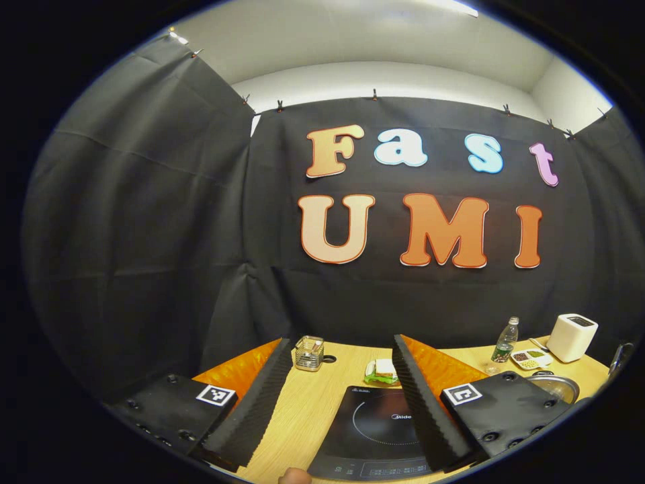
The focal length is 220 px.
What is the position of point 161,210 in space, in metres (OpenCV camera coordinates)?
(-0.489, -0.111, 0.518)

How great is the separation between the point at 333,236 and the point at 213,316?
1.938 ft

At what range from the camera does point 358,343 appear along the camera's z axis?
81.6 cm

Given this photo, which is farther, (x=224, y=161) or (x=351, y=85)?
(x=351, y=85)

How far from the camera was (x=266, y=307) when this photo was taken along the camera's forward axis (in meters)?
0.91

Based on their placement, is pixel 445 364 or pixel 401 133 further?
pixel 401 133

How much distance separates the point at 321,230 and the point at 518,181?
0.88m

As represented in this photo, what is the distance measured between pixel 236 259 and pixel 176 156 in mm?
537

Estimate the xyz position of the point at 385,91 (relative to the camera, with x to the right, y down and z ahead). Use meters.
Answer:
(0.329, -0.961, 0.911)

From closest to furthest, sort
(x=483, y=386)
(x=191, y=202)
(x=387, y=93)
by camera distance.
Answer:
(x=483, y=386)
(x=191, y=202)
(x=387, y=93)

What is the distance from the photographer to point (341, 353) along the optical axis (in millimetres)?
687

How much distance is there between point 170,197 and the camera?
0.55 metres

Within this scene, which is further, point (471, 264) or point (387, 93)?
point (387, 93)

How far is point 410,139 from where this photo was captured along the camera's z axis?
30.41 inches

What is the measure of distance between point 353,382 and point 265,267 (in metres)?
0.63

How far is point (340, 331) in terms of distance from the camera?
0.84 m

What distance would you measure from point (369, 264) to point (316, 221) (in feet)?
0.96

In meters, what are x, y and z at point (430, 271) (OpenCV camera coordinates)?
(0.394, 0.124, 0.730)

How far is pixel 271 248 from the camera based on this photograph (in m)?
0.94

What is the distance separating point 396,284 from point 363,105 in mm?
944

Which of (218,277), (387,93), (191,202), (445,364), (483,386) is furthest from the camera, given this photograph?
(387,93)

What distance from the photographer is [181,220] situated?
1.987 feet

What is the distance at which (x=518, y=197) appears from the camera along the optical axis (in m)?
0.59
